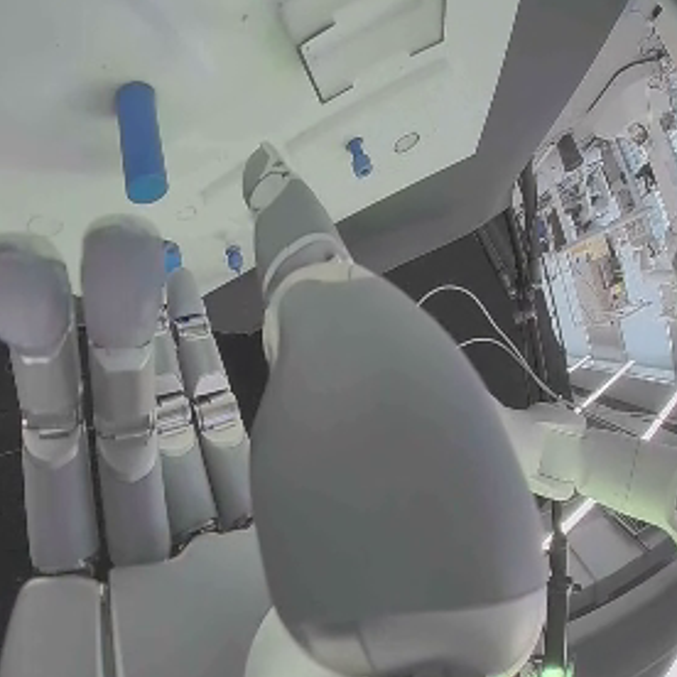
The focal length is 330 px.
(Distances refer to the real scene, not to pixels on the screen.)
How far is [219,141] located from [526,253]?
2.467ft

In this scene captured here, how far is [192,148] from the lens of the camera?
6.36 inches

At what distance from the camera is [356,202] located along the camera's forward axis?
32.4cm

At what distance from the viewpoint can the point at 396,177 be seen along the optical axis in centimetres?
30.2

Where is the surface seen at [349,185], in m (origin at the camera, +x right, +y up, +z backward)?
(0.012, 0.107, -0.277)

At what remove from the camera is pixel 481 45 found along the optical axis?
0.172 m

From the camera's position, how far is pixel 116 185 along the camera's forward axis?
15.3 centimetres

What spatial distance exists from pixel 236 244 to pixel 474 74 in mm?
231

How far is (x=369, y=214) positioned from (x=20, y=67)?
346 mm

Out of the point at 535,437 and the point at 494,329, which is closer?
the point at 535,437

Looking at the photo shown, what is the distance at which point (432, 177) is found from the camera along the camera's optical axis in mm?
345

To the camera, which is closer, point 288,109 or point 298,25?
point 298,25

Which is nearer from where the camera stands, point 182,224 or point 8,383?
point 182,224

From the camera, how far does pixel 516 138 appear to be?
0.327m

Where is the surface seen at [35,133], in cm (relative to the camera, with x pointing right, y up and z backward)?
(-13.0, 7.4, -9.3)

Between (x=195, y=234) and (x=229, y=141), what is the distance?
0.098 m

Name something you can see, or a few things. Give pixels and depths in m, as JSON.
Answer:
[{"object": "blue peg", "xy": [143, 143], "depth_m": 0.096}]

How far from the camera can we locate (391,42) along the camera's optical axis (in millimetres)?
128
